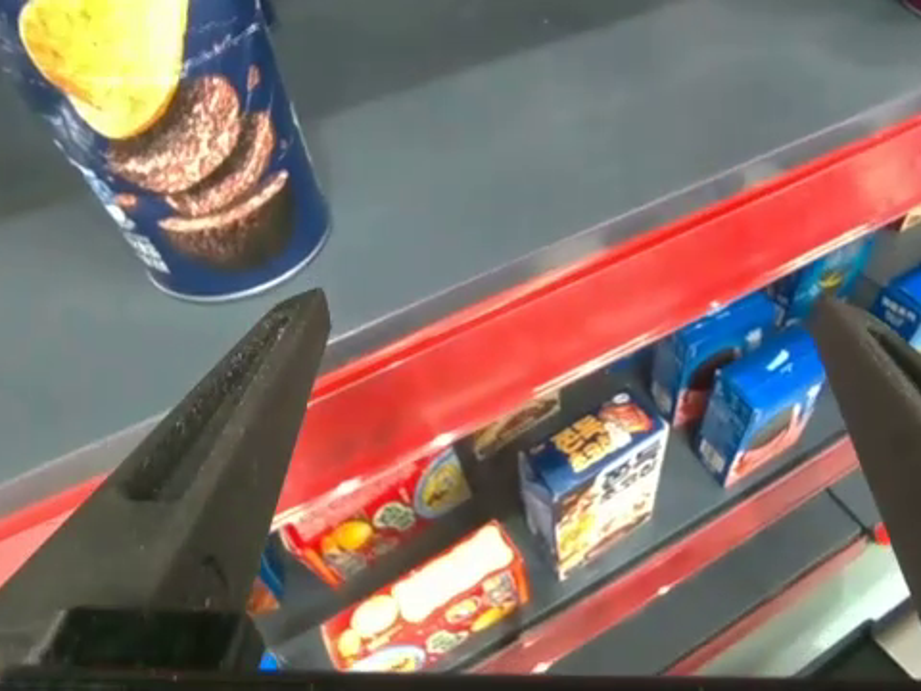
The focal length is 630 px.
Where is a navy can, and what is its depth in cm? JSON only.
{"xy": [148, 77], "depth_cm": 15.6}
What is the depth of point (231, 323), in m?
0.209
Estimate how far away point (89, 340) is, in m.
0.207
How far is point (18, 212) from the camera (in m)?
0.252
